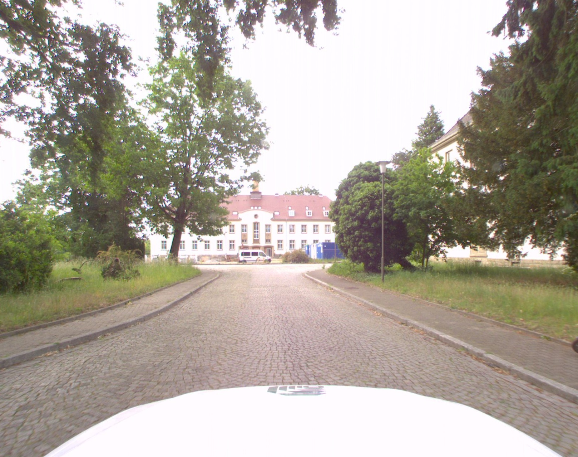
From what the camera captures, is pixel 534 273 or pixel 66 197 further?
pixel 66 197

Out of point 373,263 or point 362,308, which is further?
point 373,263

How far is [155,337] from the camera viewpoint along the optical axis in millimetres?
6601

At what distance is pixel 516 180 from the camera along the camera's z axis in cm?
1036

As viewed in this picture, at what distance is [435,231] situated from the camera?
20.3 meters

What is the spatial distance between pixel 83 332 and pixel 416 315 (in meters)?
7.53

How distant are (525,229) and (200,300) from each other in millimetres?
10971

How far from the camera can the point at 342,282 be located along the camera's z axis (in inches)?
720

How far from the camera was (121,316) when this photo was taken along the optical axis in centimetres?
871

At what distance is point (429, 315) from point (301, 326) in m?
3.48

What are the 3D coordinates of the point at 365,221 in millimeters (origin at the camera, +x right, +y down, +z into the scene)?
(4096, -321, 18659)

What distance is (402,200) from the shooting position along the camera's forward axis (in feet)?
56.5

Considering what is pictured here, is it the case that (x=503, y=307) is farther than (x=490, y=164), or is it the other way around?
(x=490, y=164)

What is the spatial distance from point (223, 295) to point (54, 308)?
628 centimetres

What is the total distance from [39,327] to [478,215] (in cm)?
1386

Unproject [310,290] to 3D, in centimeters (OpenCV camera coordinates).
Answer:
(92, 265, 1484)

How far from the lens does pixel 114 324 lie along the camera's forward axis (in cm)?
770

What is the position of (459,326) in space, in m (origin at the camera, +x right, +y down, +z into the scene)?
(3.62, 2.05, 7.17)

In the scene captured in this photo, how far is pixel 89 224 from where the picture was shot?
109ft

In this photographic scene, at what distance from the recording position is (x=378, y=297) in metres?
12.0

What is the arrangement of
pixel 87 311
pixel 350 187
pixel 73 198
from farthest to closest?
1. pixel 73 198
2. pixel 350 187
3. pixel 87 311

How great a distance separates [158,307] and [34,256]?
20.8 ft

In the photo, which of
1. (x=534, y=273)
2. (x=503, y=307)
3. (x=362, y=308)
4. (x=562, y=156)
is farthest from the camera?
(x=534, y=273)
